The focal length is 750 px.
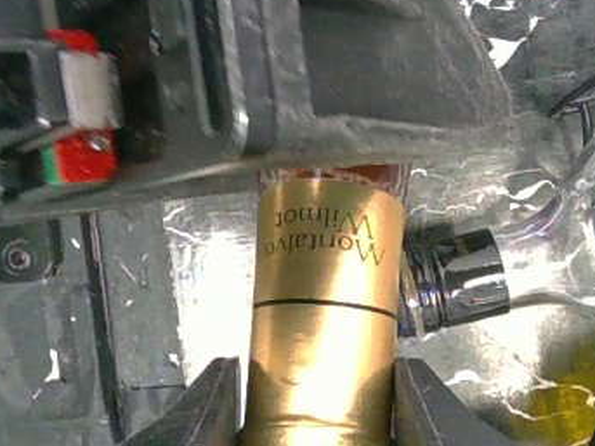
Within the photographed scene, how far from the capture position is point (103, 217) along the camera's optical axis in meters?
0.329

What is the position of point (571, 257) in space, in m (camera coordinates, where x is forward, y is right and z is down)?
(0.234, 0.087, 0.011)

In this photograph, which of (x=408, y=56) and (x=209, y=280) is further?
(x=209, y=280)

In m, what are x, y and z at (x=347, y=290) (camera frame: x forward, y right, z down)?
(0.131, 0.009, 0.012)

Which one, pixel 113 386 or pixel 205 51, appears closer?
pixel 205 51

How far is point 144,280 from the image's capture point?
326 mm

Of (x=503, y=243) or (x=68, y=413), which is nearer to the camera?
(x=503, y=243)

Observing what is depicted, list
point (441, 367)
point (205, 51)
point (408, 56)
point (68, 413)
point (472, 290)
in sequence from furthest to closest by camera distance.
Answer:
point (68, 413)
point (441, 367)
point (472, 290)
point (408, 56)
point (205, 51)

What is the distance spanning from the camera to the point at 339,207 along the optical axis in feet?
0.436

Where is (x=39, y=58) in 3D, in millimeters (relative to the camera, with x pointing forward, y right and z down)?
(89, -30, -19)

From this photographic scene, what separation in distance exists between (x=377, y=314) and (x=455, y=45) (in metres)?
0.049

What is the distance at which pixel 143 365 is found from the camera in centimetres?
32.4

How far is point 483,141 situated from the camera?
0.138 meters

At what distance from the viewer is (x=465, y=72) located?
13.3 centimetres

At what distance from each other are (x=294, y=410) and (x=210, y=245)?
7.34 inches

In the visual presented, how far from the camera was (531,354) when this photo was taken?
0.297 metres

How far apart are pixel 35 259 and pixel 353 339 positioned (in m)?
0.220

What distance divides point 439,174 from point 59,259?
0.526ft

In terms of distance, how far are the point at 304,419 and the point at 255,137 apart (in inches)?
2.39

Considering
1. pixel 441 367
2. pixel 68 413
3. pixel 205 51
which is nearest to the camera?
pixel 205 51

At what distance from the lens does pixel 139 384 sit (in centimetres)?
32.4

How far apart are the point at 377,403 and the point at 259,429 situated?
0.021m

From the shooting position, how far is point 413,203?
0.299 metres
